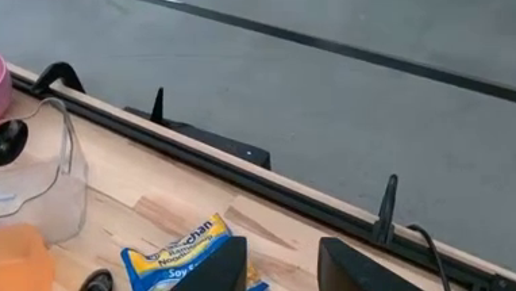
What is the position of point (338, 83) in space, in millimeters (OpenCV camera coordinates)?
(370, -284, 2075)

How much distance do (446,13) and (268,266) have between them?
2261 millimetres

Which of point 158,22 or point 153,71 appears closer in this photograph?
point 153,71

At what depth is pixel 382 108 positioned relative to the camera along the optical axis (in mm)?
1944

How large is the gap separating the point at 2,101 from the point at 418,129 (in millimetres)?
1571

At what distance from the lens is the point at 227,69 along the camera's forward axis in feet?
7.242

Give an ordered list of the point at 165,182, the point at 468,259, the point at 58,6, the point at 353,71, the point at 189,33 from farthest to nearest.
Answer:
the point at 58,6, the point at 189,33, the point at 353,71, the point at 165,182, the point at 468,259

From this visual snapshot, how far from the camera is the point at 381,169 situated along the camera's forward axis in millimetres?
1718

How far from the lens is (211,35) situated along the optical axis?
7.913 feet

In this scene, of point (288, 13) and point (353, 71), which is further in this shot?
point (288, 13)

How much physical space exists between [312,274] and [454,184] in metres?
1.318

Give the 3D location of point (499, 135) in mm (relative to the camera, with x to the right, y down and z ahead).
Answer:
(966, -35, 1796)

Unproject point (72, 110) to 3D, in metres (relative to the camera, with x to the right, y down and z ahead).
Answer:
(-0.308, -0.058, 0.721)

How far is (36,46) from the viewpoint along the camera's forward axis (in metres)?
2.483

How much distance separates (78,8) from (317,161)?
1876 millimetres

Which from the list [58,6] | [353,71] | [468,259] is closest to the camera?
[468,259]

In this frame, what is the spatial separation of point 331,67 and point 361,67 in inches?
5.48

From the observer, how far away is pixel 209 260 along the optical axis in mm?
88

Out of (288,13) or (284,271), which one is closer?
(284,271)

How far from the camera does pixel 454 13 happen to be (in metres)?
2.390

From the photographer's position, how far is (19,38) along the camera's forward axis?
2553mm

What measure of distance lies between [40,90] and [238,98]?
134.6cm

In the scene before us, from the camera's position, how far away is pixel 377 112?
6.322 ft
